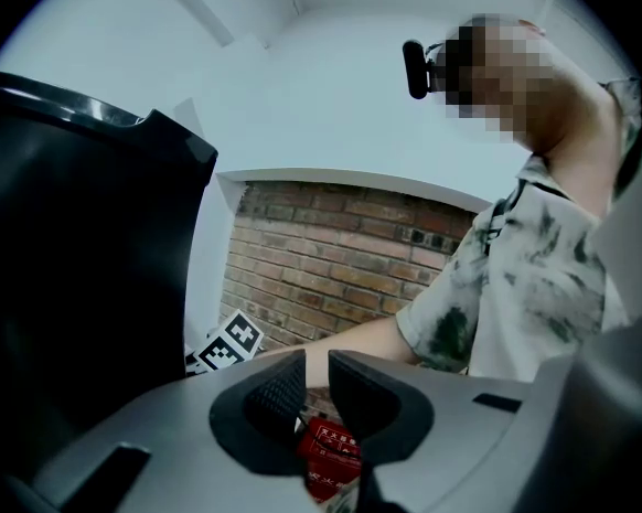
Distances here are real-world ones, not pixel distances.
distance the spot at pixel [353, 143] to the spot at pixel [328, 185] - 190mm
the spot at pixel [353, 143] distance from viewpoint - 413mm
estimated depth of the spot at pixel [417, 138] - 368mm
